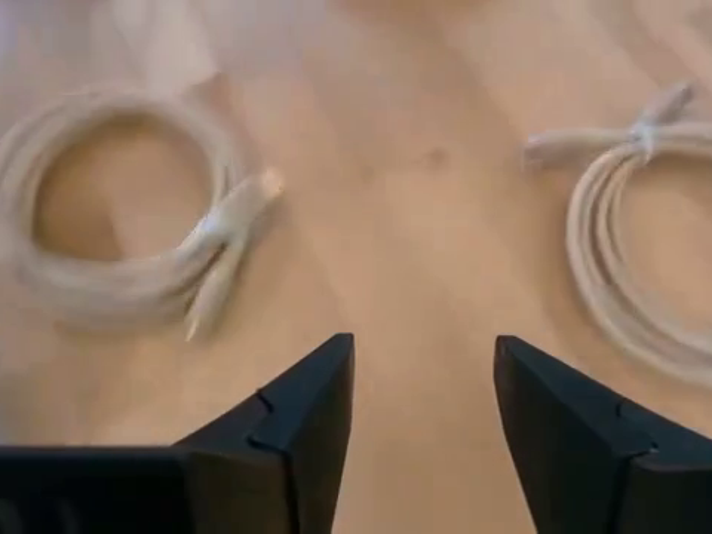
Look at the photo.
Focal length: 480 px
The distance between the lens and the spot at 3,356 is 0.26 m.
The segment joining the spot at 140,229 and the spot at 402,378 has a length of 0.17 m.
The estimated distance from the spot at 3,356 to the spot at 310,313 is 0.17 m.
Measured from the camera, the spot at 156,356 is 0.25 m away.
